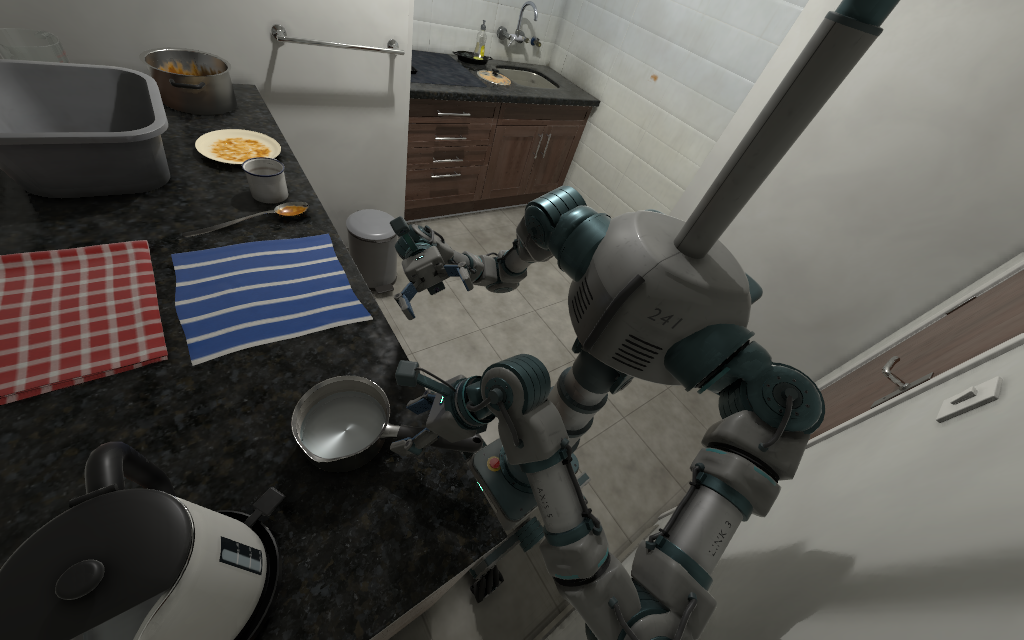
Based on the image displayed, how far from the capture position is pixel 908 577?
0.388 m

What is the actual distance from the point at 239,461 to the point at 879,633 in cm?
79.2

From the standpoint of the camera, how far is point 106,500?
31.5 cm

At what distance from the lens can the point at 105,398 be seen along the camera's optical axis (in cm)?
55.9

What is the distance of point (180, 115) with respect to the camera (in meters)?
1.093

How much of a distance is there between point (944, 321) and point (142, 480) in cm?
209.8

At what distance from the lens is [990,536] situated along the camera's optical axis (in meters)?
0.363

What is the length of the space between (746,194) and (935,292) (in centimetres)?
183.1

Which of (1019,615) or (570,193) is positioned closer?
(1019,615)

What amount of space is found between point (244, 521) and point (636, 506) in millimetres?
1534

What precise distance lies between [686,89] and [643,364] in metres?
2.198

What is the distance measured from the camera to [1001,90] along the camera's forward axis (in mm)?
1286

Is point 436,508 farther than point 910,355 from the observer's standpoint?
No

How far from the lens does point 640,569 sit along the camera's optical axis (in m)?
0.451

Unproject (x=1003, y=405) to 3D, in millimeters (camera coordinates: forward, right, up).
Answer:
(551, 739, -128)

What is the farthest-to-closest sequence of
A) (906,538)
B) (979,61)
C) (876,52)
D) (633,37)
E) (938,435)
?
(633,37)
(876,52)
(979,61)
(938,435)
(906,538)

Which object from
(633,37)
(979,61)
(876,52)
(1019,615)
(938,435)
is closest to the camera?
(1019,615)

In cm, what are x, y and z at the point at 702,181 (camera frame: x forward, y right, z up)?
(216.5, 112.6, 81.8)

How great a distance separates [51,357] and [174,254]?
0.889ft

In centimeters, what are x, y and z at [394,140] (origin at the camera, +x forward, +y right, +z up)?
(179.5, -57.5, 87.9)

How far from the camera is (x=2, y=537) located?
1.434 ft

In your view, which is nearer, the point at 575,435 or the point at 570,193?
the point at 570,193

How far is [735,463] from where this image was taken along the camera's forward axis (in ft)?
1.495
